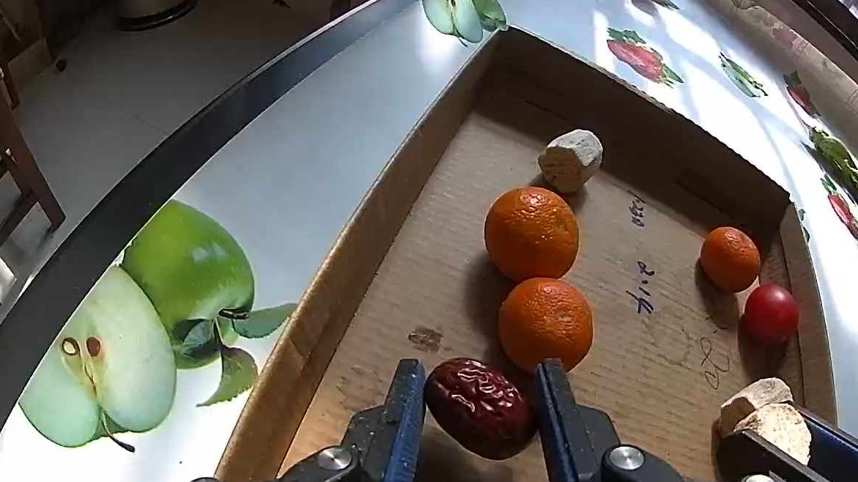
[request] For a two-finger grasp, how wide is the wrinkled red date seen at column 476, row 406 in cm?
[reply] 2.1 centimeters
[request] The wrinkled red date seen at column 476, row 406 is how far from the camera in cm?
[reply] 11.1 centimeters
